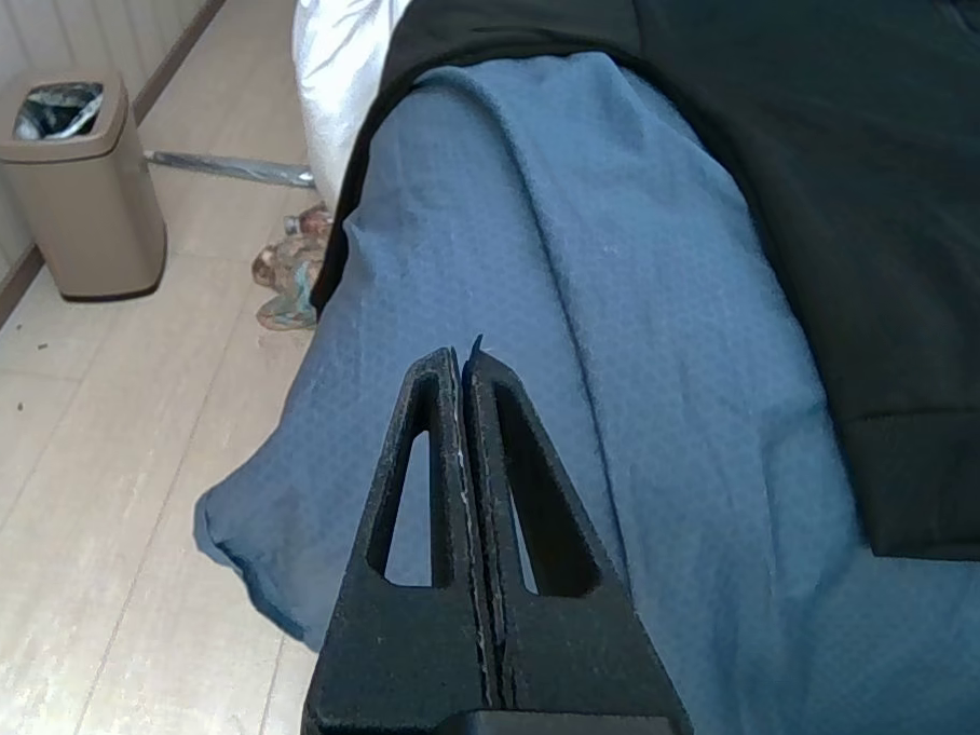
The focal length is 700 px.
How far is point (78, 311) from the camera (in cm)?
120.6
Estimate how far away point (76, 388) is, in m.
1.106
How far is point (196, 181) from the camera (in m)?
1.431
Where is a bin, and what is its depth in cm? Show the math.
Pixel: (77, 182)
Endpoints: (46, 72), (110, 300)
Size in pixels = sqrt((110 - 46)^2 + (300 - 72)^2) = 237 px
Physical size ≈ 37.0 cm
Distance from the camera = focal length * physical size / size in pixels = 700 * 37.0 / 237 = 109.3 cm
